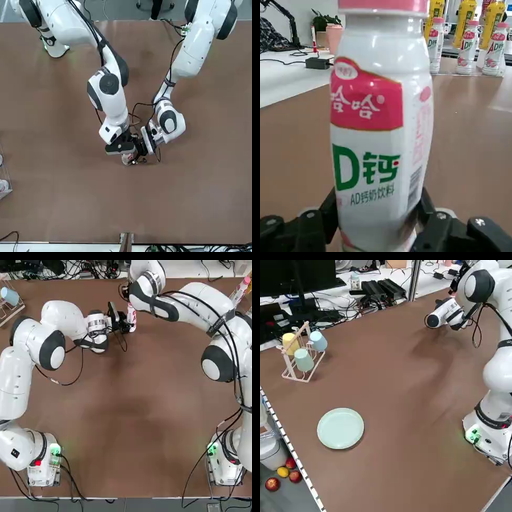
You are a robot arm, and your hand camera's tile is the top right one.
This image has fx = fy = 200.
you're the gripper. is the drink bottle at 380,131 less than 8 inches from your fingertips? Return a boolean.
True
